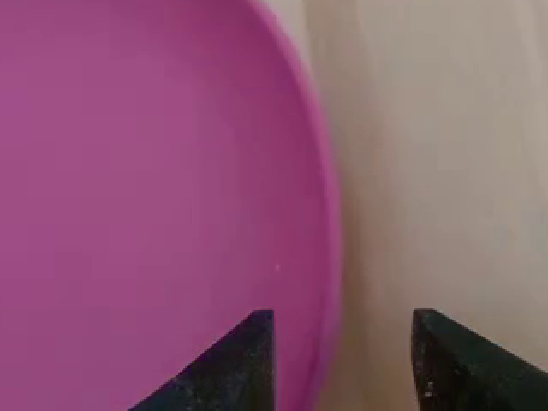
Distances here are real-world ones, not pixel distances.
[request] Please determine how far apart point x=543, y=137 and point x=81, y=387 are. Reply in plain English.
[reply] Somewhere around 0.130 m.
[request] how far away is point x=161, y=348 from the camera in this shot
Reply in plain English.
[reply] Approximately 0.137 m.
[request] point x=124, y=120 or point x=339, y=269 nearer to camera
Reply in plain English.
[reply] The nearer one is point x=339, y=269.
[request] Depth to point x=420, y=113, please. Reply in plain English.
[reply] 0.140 m or so.
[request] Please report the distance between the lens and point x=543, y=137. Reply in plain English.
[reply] Approximately 0.131 m.
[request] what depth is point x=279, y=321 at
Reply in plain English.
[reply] 0.129 m or so.
